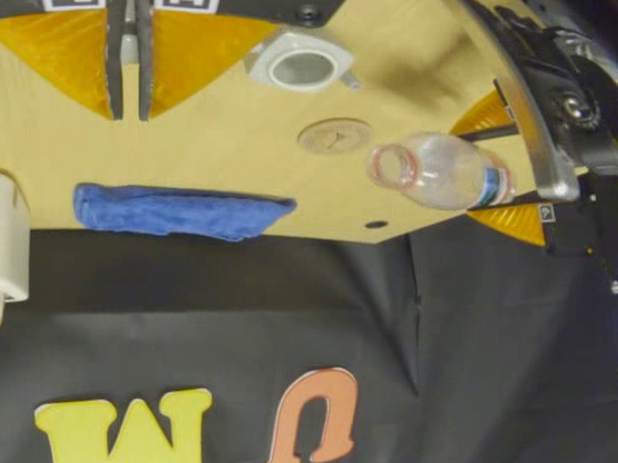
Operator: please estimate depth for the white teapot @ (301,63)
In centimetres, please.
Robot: 26.3 centimetres
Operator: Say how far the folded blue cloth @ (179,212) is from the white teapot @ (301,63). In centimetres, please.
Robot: 40.8 centimetres
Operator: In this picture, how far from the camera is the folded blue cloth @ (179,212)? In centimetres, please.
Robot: 59.6 centimetres
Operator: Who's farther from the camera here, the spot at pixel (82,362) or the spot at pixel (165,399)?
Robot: the spot at pixel (165,399)
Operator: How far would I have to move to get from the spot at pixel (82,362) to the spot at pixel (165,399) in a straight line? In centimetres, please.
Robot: 19.2 centimetres
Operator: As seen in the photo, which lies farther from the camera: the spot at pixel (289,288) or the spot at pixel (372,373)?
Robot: the spot at pixel (372,373)
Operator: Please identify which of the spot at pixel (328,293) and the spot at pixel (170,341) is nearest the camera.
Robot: the spot at pixel (170,341)
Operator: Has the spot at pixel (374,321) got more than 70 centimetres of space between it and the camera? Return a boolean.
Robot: true
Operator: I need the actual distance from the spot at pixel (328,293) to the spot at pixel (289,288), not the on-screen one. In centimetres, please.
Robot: 13.7 centimetres
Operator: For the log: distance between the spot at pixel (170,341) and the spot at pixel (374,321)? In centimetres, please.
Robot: 65.0 centimetres
